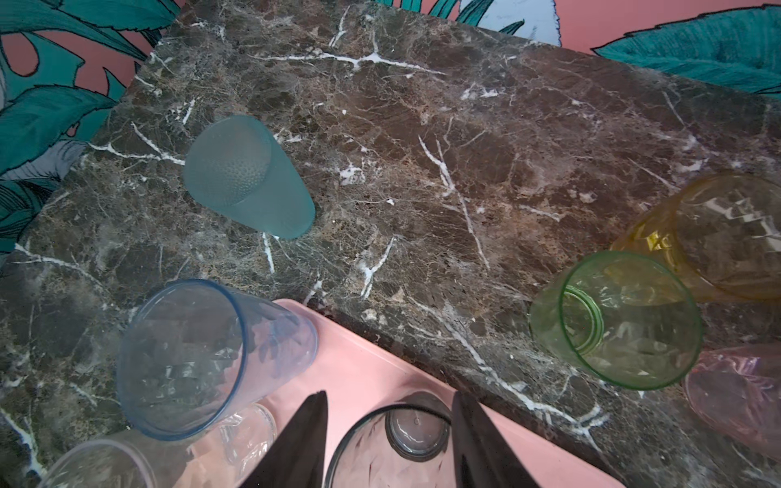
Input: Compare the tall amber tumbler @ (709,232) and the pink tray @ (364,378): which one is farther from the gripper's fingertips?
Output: the tall amber tumbler
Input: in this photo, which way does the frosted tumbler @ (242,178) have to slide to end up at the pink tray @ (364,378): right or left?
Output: right
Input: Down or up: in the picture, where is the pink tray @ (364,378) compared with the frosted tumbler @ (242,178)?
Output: down
